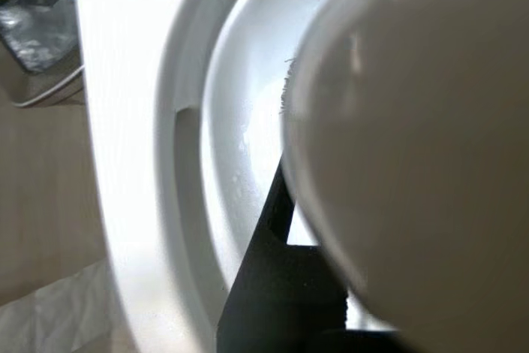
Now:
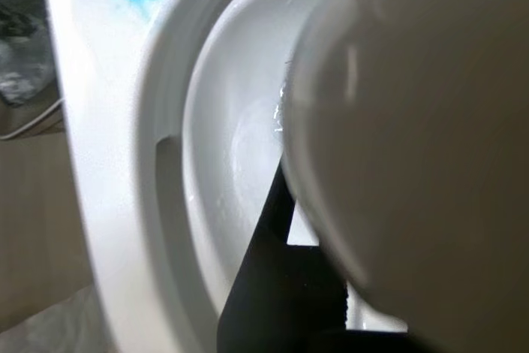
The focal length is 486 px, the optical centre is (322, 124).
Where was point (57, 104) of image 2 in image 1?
[78, 71]
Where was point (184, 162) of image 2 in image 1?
[203, 137]
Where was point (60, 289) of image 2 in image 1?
[69, 265]
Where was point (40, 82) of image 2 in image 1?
[59, 52]
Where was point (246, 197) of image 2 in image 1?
[262, 176]
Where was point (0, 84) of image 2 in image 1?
[20, 51]
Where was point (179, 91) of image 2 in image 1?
[202, 61]
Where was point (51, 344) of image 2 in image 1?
[58, 318]
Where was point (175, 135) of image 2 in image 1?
[195, 107]
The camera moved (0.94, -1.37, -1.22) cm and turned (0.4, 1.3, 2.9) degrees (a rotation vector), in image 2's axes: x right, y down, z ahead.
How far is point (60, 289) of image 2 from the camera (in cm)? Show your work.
Match in image 1: (69, 265)
Lens distortion: small
Corrected for the turn = (69, 265) rotated by (-0.4, -1.3, -2.9) degrees = (62, 284)
Disparity in y = 284 − 289 = -5 px, too small to triangulate
Depth ≈ 73.3 cm
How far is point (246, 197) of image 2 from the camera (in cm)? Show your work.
Match in image 1: (262, 176)
Lens distortion: small
Corrected for the turn = (262, 176) rotated by (-0.4, -1.3, -2.9) degrees = (254, 183)
Disparity in y = 183 − 197 = -14 px
Pixels from centre = 183 − 124 = 59 px
Depth = (focal length × move down − pixels from centre × move ahead) / disparity = (486 × (-1.37) − 59 × (-1.22)) / (-14) = (-665.82 − (-71.98)) / (-14) = -593.84 / (-14) = 42.4 cm
